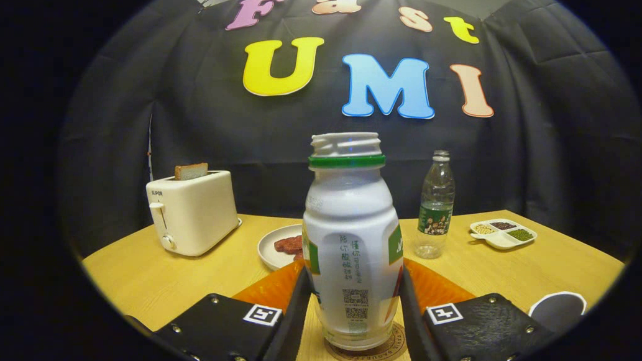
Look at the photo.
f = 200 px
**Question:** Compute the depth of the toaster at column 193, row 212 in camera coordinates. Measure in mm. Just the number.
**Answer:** 288

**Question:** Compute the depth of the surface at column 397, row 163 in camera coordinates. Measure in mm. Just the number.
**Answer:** 571

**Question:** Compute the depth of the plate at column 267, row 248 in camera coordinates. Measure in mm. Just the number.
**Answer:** 322

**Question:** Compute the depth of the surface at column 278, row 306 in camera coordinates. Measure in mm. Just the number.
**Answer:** 80

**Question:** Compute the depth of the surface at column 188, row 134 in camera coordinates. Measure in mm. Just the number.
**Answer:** 596

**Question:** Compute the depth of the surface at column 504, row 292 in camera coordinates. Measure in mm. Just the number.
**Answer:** 142

